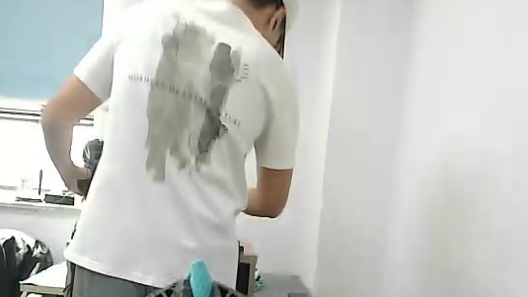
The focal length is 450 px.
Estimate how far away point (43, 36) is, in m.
1.937
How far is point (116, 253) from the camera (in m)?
0.829
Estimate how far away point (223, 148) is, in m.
0.844
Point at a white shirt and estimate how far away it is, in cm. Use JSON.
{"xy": [198, 92], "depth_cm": 81.0}
